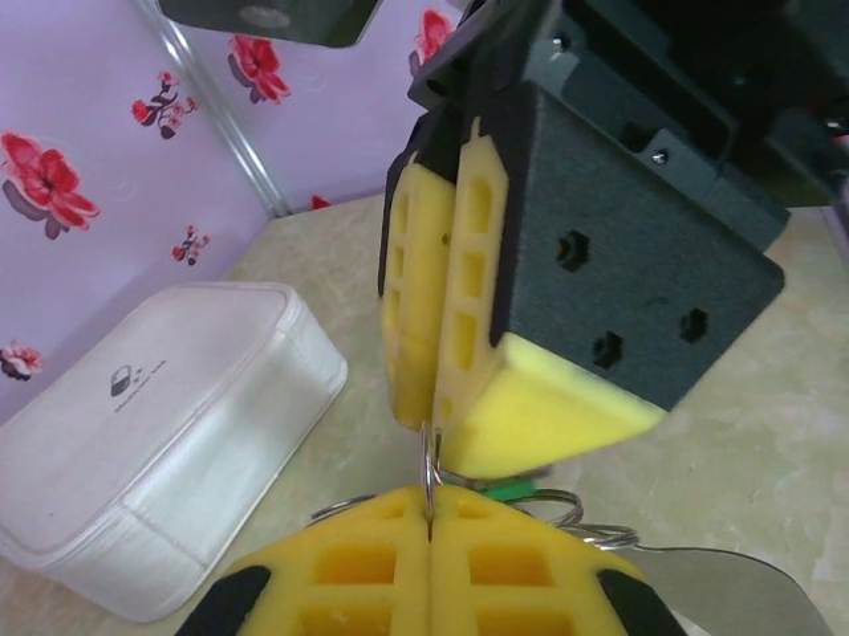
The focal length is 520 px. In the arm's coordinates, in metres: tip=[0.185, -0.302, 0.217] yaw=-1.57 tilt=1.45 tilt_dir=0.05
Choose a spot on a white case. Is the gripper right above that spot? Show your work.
White case: at (139, 463)
Spot straight below the gripper: below the image
Offset right in the image ≈ -0.247 m
Offset up in the image ≈ 0.148 m
Image right, in the arm's axes = (cos(yaw), sin(yaw)) = (cos(-1.57), sin(-1.57)) = (0.001, -1.000)
Image up, in the arm's axes = (-sin(yaw), cos(yaw)) = (1.000, 0.001)
Move = offset right * image right + offset up * image up = -0.247 * (0.001, -1.000) + 0.148 * (1.000, 0.001) = (0.148, 0.247) m
New position = tip + move = (0.185, -0.302) + (0.148, 0.247) = (0.333, -0.055) m
Distance to move = sqrt(0.148^2 + 0.247^2) = 0.288 m
Lined up (within 0.02 m)? 0.288 >= 0.02, so no
